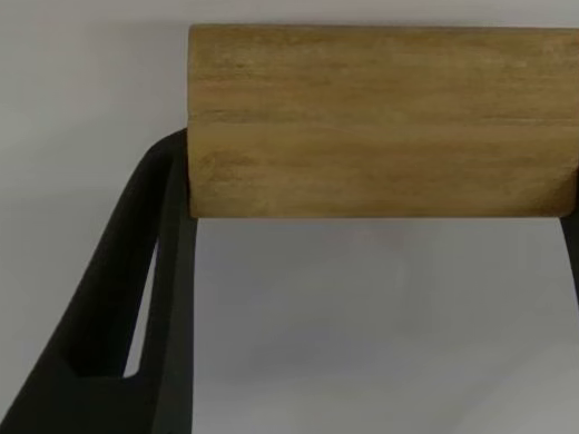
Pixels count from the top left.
How far off is the arched building block at (386, 121) from whoever took this picture? No need to be exact. Say it as you would aloud.
one hundred eleven millimetres
I need to know if the spot at pixel (395, 184) is closer than 200 millimetres to the camera.
yes
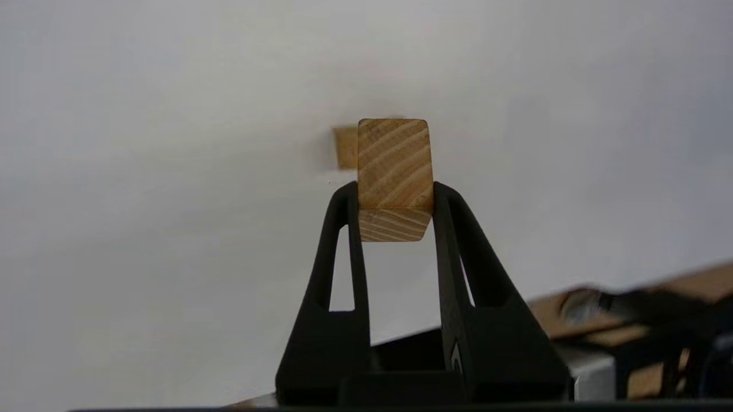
How far off is the arched block at (345, 148) from whoever took this picture? No need to be exact. Say it as you would aloud.
three hundred nine millimetres
I need to know if the spot at pixel (167, 354) is closer than 790 millimetres to the camera.
yes
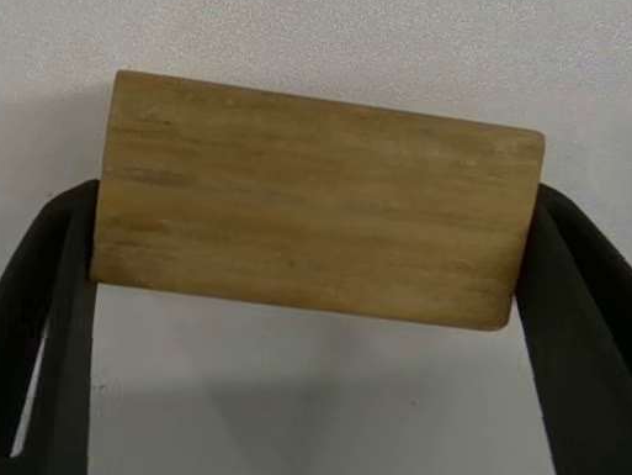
How far off is the block at (311, 198) from whoever took this picture? No need to be exact. Say it as you would aloud.
one hundred thirteen millimetres
I need to know if the spot at pixel (319, 230) is closer than 70 millimetres to the camera.
no
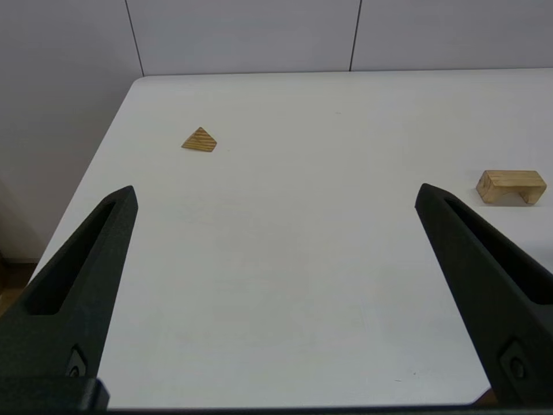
How far off is the arch at (511, 185) from whoever took this picture? No need to be exact. Say it as you would aloud.
four hundred forty-four millimetres
I need to know if the spot at pixel (11, 101) is closer than 1000 millimetres to the camera.
yes
